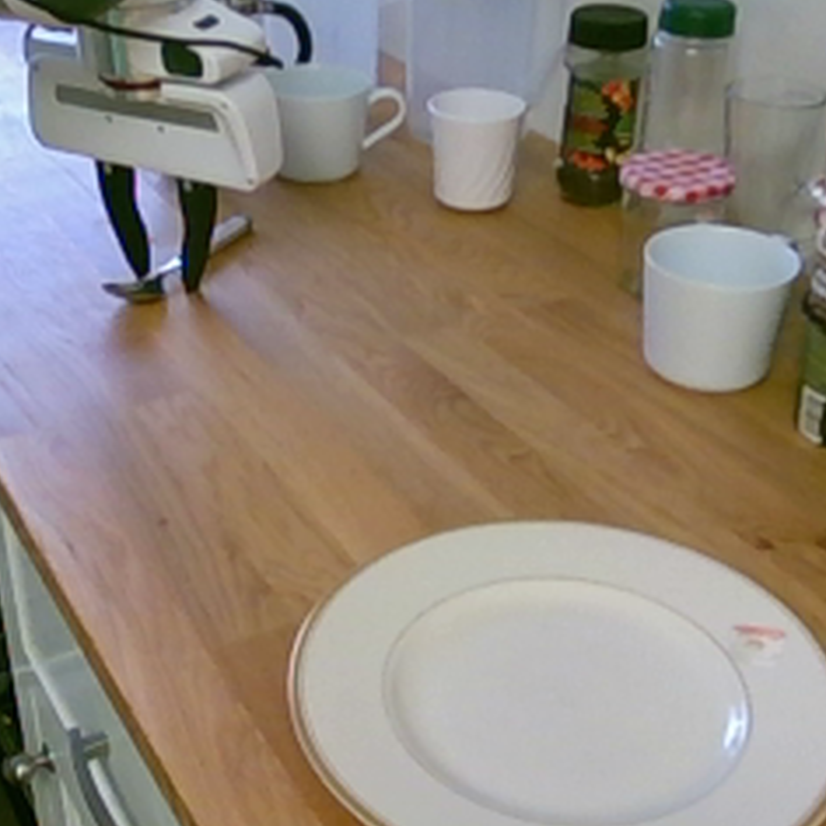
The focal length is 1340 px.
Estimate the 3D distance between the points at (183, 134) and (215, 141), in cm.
2.7
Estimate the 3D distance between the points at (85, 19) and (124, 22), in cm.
7.3
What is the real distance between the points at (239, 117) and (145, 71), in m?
0.069
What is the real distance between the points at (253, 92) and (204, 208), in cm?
10.0
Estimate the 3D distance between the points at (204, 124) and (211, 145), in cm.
1.5
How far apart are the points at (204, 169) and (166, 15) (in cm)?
10.6
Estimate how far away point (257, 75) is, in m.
0.908
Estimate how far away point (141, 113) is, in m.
0.940
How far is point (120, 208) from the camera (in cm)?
100.6
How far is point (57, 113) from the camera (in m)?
0.978
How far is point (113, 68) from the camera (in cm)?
89.5
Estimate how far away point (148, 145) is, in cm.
94.8
